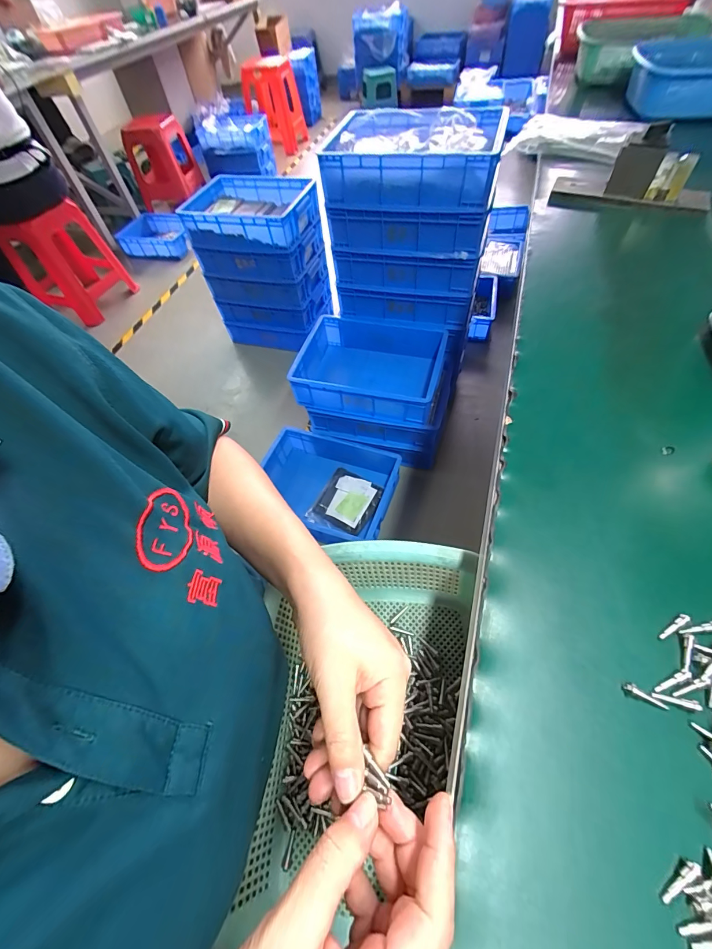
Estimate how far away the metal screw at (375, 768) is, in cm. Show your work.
Edge pixels: (363, 749), (390, 788)
True span ≈ 2.5 cm
Span in pixels = √((390 - 363)² + (788 - 749)²) = 47 px
Focal length ≈ 370 px
Distance from the camera = focal length × true span / span in pixels = 370 × 2.5 / 47 = 19.7 cm
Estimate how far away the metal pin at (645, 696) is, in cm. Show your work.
Edge pixels: (622, 686), (669, 708)
True span ≈ 3.2 cm
Span in pixels = √((669 - 622)² + (708 - 686)²) = 52 px
Distance from the camera = focal length × true span / span in pixels = 370 × 3.2 / 52 = 22.8 cm
